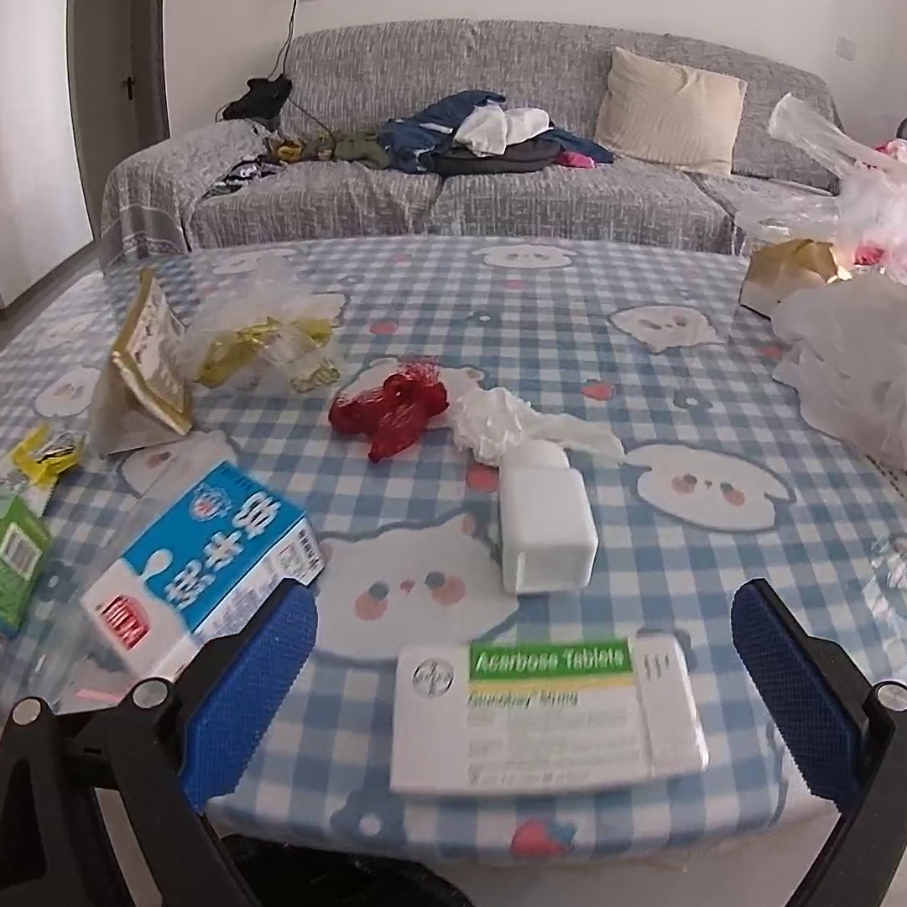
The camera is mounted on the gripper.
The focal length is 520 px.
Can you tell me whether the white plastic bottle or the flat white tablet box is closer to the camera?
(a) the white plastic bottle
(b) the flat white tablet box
(b)
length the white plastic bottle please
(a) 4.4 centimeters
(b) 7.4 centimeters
(b)
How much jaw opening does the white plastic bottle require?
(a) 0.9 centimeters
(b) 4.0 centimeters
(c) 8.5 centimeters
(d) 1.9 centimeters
(b)
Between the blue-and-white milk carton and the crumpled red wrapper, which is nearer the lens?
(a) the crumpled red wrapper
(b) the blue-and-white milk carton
(b)
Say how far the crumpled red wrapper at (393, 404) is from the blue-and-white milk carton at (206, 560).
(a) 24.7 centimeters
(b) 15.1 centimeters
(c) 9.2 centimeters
(b)
